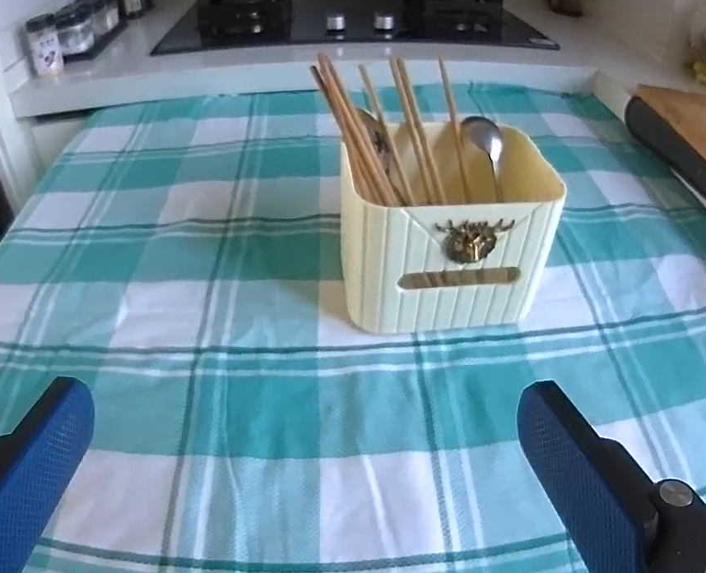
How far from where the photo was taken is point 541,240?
358 mm

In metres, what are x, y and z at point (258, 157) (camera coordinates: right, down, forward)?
(-0.116, -0.160, 0.608)

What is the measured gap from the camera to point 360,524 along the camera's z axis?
0.295 metres

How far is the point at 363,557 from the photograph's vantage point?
0.279 meters

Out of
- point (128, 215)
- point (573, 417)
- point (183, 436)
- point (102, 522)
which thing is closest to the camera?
point (573, 417)

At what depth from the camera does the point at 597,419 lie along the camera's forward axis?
1.145 feet

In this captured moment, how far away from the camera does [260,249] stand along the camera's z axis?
48.3cm

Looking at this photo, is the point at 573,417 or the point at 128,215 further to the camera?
the point at 128,215

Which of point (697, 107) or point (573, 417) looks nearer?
point (573, 417)

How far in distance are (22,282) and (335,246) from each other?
0.322 metres

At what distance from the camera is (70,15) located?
72.8cm

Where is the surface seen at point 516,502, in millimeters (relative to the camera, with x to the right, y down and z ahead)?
(110, 144, 305)

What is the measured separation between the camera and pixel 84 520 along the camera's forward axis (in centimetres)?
27.9

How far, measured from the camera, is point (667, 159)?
0.597m

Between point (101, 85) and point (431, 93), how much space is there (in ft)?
1.755

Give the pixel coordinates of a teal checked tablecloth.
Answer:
[225,435]

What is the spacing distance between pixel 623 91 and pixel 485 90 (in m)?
0.235

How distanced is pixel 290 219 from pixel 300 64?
338 millimetres
